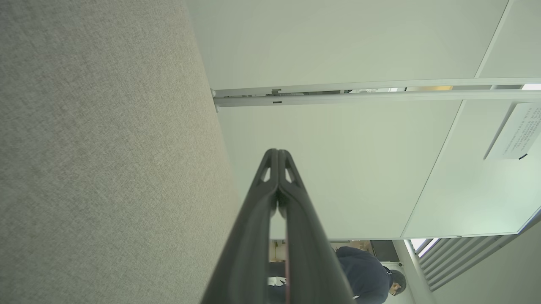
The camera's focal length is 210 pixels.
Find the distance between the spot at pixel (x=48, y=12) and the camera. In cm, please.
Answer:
12.2 cm.
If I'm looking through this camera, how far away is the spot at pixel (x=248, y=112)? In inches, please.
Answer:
33.6 in.
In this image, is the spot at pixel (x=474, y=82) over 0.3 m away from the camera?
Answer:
Yes.
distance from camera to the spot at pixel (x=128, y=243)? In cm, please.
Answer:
19.0 cm.
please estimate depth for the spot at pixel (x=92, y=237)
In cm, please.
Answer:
15.5 cm.
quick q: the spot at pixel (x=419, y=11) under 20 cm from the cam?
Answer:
No.
